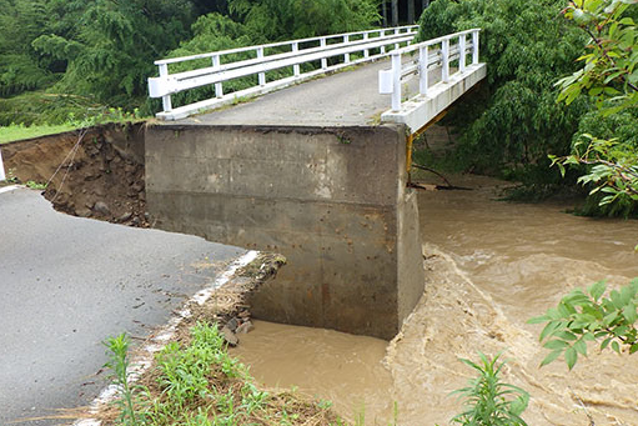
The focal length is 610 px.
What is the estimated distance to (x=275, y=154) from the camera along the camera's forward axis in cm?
884

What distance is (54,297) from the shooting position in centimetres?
547

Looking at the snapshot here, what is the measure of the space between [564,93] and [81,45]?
84.2 ft

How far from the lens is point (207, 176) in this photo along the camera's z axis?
9.44m

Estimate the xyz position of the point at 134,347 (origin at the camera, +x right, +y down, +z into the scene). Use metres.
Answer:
(-1.42, 1.04, 4.67)

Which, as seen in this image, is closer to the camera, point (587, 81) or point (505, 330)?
point (587, 81)

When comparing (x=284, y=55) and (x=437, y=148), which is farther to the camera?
(x=437, y=148)

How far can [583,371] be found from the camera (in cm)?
764

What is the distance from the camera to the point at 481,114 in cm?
1428

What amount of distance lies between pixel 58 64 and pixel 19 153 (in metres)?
25.3

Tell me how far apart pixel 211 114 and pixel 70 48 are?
1692 cm

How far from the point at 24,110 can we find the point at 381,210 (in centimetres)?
1843

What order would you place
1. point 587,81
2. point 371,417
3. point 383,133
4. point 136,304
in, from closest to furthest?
point 587,81, point 136,304, point 371,417, point 383,133

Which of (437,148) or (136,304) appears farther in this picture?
(437,148)

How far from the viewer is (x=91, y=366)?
14.5 feet

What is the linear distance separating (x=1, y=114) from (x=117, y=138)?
44.3 feet

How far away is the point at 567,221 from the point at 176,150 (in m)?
8.46

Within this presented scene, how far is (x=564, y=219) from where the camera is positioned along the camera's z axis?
13389 millimetres

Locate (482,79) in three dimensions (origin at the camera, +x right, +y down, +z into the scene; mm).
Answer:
(3700, -3024, 13890)

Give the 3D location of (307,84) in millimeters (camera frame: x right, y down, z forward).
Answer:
(-266, -3031, 14399)

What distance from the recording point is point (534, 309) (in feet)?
30.9

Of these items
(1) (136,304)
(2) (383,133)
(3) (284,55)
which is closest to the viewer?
(1) (136,304)

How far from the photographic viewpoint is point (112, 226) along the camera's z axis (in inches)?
288
